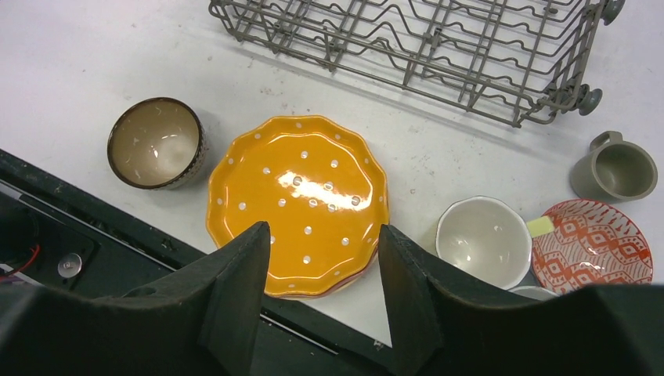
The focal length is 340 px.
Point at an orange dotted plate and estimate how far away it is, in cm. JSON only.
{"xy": [298, 179], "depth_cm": 38.0}
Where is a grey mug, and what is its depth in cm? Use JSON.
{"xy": [614, 174], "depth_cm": 39.6}
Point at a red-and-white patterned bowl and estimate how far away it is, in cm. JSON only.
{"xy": [596, 251], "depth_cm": 37.6}
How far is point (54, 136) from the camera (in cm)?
46.5
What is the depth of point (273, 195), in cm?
37.8
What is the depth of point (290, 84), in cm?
46.4
